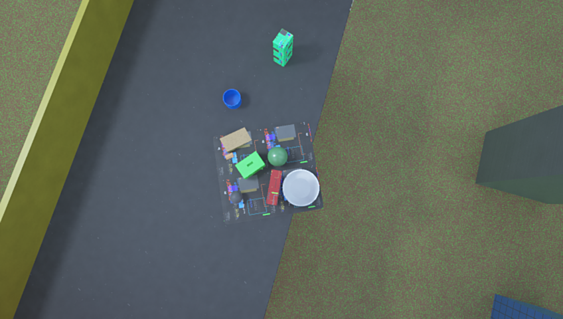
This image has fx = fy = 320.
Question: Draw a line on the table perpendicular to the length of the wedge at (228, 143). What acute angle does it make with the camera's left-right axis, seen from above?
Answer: ~60 degrees

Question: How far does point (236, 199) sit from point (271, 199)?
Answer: ~17.3 cm

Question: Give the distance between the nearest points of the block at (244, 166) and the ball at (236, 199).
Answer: ~4.6 cm

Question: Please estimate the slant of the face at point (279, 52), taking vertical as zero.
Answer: ~0 degrees

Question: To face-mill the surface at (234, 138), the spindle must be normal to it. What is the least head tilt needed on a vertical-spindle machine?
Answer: ~17 degrees

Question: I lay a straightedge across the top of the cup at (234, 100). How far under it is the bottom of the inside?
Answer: ~4.1 cm

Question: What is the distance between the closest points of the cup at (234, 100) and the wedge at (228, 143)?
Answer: ~7.5 cm

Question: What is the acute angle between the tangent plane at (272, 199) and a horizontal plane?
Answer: ~0 degrees

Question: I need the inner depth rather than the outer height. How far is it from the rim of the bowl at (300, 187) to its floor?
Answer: ~3.4 cm

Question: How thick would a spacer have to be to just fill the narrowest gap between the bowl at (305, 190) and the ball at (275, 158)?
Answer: ~3.7 cm

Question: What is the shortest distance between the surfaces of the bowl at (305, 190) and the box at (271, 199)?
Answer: ~0.8 cm

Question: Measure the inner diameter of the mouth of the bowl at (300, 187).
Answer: ~11.6 cm

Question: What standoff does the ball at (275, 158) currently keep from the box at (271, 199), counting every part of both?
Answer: ~2.7 cm

